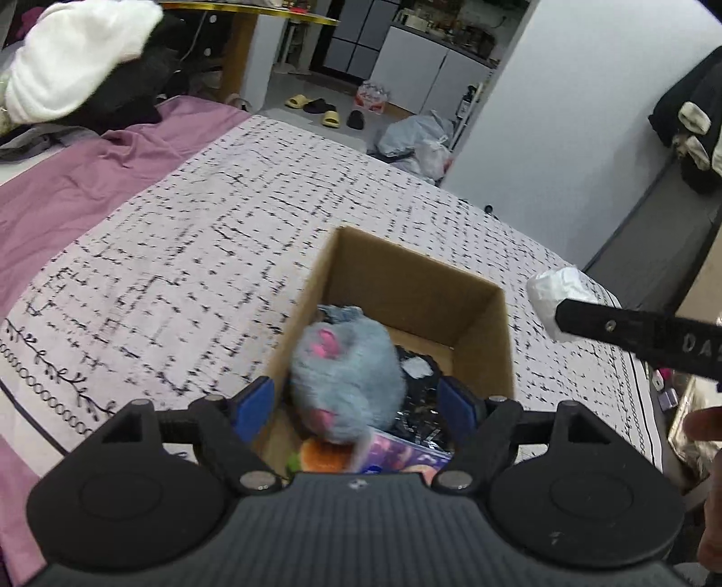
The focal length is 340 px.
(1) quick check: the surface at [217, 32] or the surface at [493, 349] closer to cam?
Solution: the surface at [493, 349]
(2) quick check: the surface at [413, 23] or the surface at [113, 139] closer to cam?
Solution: the surface at [113, 139]
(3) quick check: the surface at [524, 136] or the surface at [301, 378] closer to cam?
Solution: the surface at [301, 378]
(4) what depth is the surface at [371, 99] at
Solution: around 224.2 cm
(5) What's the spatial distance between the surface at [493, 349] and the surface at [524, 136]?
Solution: around 142.1 cm
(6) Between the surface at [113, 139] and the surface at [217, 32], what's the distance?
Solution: around 101.3 cm
